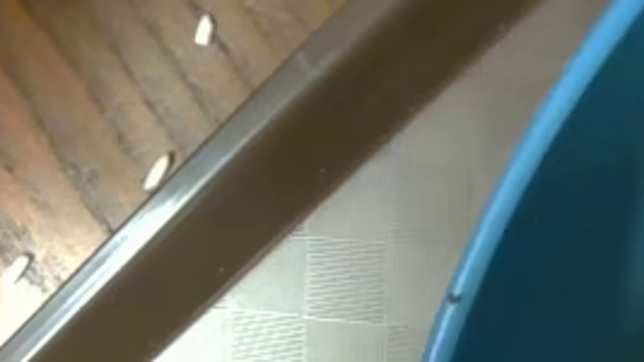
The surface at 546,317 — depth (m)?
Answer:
0.09 m
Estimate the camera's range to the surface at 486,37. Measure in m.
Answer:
0.11 m
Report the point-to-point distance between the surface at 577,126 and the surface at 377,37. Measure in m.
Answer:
0.04 m
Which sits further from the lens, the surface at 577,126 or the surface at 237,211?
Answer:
The surface at 237,211
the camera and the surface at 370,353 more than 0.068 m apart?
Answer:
Yep
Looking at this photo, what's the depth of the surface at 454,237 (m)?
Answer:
0.12 m
